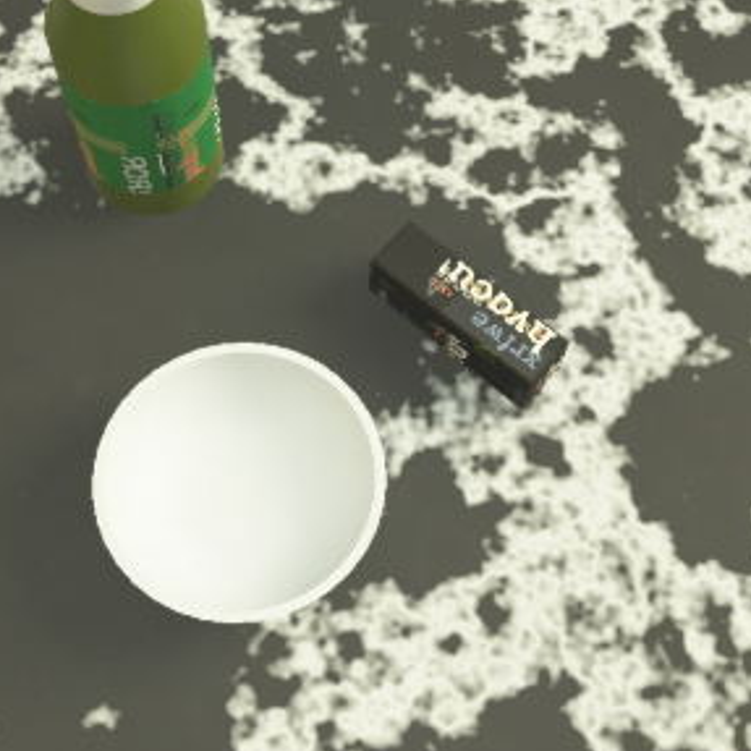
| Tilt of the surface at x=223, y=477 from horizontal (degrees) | 0 deg |
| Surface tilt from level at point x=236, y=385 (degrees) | 51 deg |
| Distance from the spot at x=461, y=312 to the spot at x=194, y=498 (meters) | 0.100 meters |
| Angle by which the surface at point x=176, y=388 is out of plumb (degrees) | 31 deg |
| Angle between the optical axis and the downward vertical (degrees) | 23 deg |
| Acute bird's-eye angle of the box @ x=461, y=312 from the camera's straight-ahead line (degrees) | 54 deg |
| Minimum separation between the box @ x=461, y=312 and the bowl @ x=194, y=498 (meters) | 0.038 meters |
